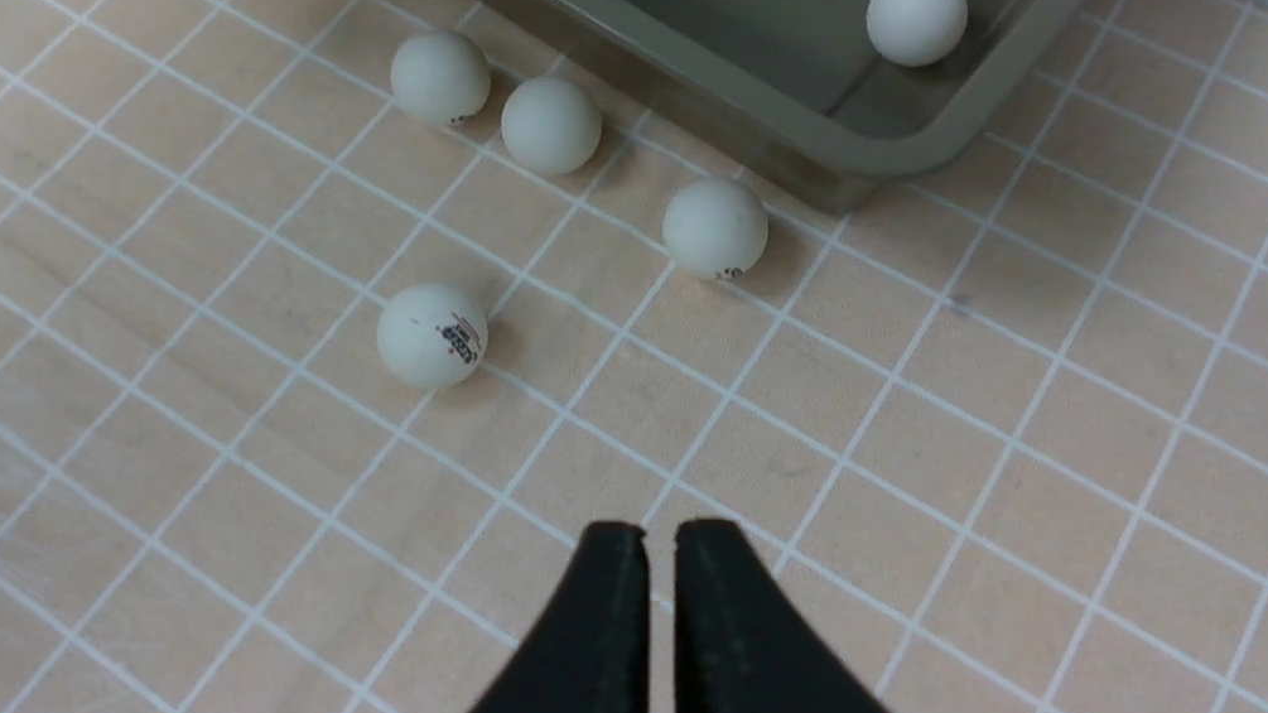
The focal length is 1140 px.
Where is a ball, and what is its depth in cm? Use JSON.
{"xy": [714, 226], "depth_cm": 42.2}
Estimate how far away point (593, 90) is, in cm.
48.9
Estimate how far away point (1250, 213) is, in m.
0.46
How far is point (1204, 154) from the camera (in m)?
0.47
